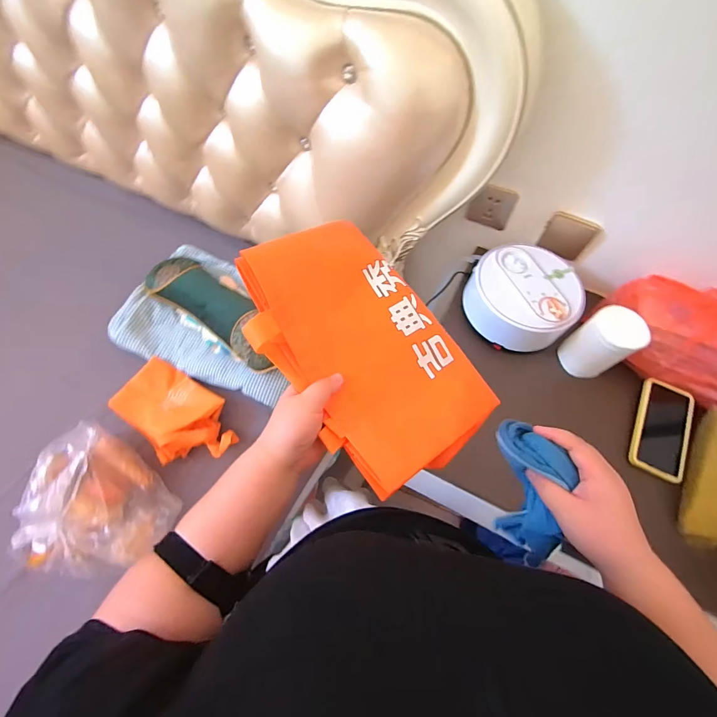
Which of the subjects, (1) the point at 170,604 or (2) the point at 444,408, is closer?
(1) the point at 170,604

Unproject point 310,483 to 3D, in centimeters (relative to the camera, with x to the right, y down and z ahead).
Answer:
(-12.3, 32.0, 92.1)

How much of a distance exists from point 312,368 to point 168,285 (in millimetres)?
664

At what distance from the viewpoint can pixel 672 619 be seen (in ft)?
0.904

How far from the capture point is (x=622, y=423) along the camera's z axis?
65.7 centimetres

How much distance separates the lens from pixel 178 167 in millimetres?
834

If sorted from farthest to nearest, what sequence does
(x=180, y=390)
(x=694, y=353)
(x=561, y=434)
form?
(x=180, y=390) → (x=694, y=353) → (x=561, y=434)

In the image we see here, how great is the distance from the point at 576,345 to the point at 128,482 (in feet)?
2.914

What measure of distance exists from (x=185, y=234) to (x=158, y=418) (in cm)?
82.7

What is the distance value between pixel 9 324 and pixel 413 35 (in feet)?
4.185

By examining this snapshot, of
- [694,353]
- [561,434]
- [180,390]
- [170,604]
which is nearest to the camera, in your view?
[170,604]

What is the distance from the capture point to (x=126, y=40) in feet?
2.133

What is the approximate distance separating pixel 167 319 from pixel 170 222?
610 mm

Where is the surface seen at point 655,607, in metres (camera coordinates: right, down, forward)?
(0.230, 0.193, 0.279)

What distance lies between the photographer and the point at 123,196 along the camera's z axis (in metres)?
1.240

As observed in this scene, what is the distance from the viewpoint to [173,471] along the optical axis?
2.541 feet

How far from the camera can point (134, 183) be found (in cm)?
99.7

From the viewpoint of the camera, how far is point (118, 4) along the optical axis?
59.7 cm

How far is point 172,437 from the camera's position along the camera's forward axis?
73.6 cm

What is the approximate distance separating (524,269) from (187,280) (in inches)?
29.00

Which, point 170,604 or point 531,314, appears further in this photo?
point 531,314

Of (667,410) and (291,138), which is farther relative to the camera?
(667,410)

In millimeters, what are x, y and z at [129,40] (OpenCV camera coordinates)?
(-411, -571, 646)
